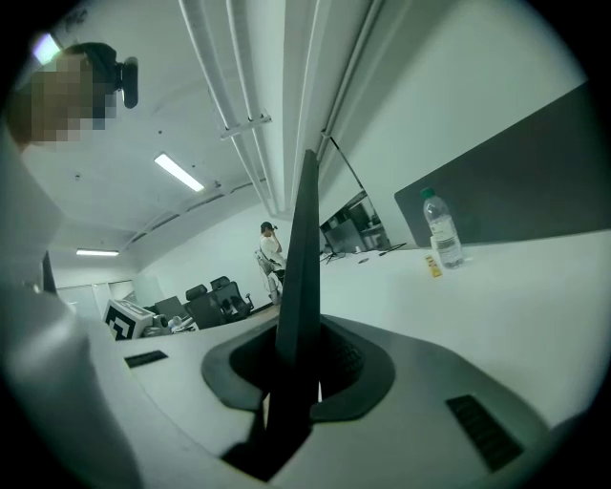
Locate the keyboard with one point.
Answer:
[304,267]

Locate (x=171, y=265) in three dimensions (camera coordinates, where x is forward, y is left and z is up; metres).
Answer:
(3.406, 3.988, -0.695)

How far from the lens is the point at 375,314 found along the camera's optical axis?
1.049 feet

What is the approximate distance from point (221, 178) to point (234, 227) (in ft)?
4.633

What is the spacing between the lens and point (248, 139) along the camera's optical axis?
2.292 metres

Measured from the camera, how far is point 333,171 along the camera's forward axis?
1379 millimetres

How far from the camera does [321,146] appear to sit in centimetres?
127.6

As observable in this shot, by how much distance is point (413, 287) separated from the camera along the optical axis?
32.7cm

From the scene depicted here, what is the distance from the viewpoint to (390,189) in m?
0.823

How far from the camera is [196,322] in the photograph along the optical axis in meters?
1.694

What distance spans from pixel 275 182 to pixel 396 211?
195.4 centimetres

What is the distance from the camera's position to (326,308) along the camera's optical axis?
1.600 feet

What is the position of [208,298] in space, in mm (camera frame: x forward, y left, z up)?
(2015, 1557, -921)

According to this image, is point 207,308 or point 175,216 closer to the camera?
point 207,308

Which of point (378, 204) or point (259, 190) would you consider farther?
point (259, 190)

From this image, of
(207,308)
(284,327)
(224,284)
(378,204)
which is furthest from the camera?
(224,284)

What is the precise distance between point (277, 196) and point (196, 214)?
2826 millimetres

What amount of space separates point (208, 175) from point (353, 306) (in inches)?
160.90
